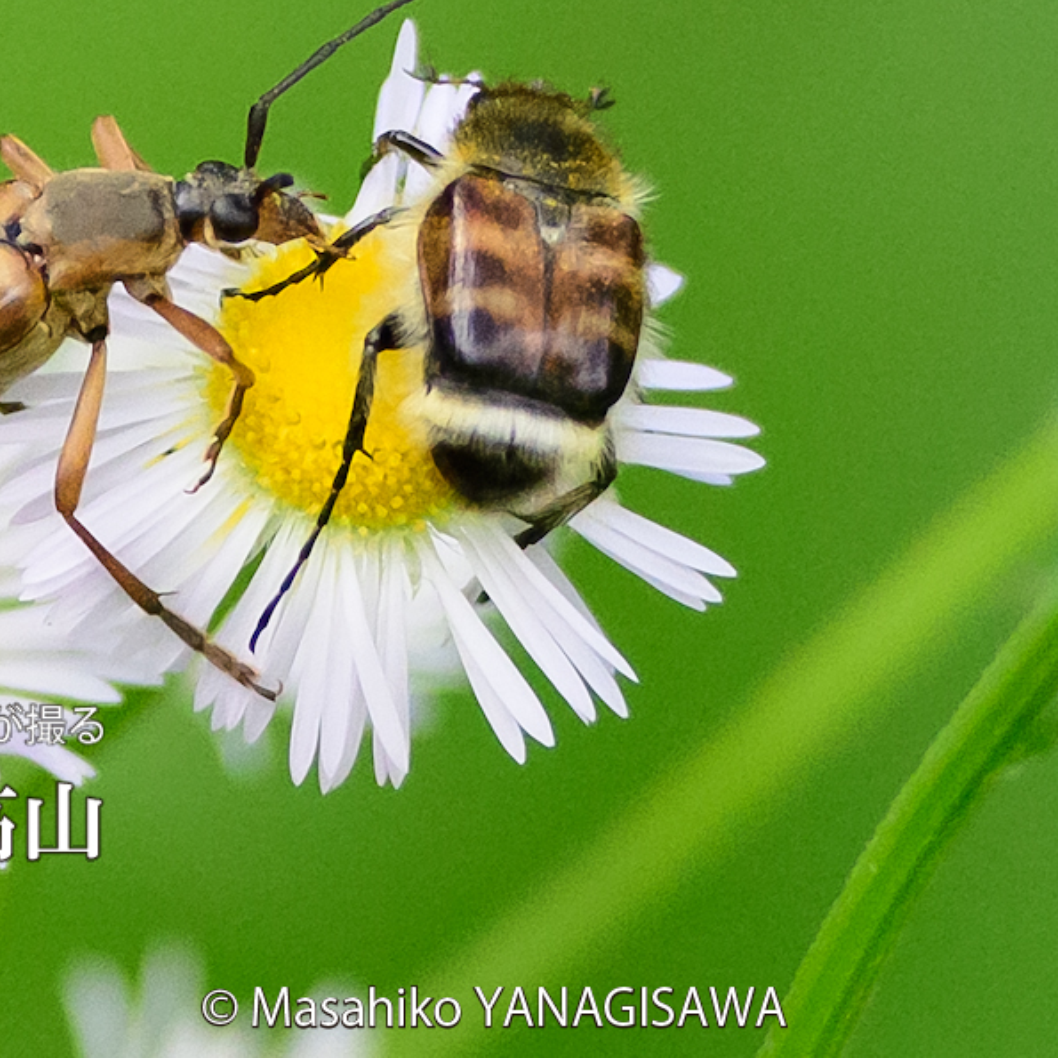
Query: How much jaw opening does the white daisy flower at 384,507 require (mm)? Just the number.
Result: 16
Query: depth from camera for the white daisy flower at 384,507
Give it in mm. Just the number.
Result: 51
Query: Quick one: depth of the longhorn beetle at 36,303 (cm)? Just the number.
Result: 5.4
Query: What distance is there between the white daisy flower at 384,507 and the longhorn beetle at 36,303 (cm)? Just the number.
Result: 0.9
